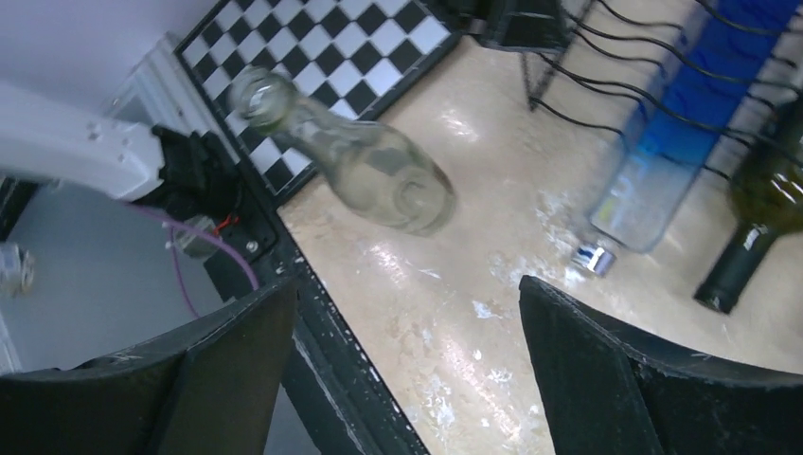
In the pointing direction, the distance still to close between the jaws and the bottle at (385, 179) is 0.156 m.
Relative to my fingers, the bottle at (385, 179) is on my left.
